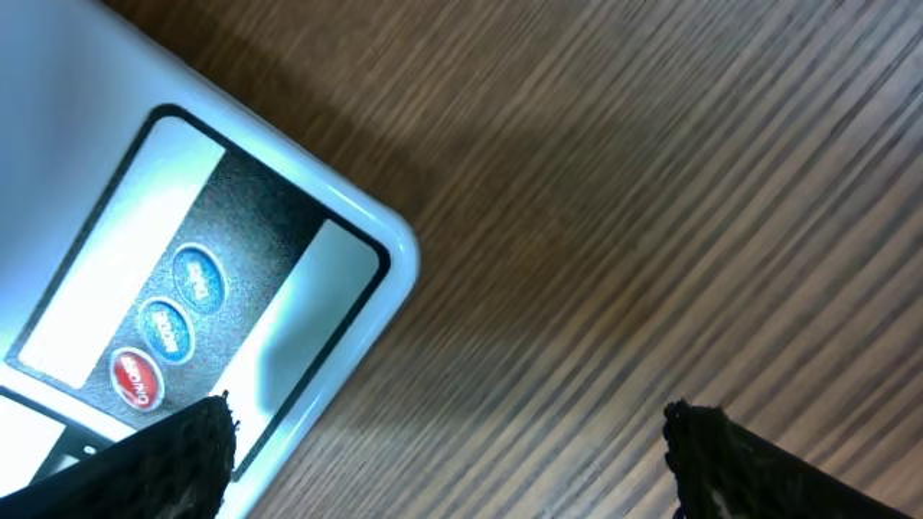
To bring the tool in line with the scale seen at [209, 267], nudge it left.
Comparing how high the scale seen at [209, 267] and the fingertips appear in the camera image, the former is higher.
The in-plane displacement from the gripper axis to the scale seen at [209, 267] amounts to 5.2 centimetres to the left and 2.8 centimetres up.
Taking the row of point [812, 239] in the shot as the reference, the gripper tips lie below it.
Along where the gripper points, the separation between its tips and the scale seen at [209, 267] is 1.7 centimetres.
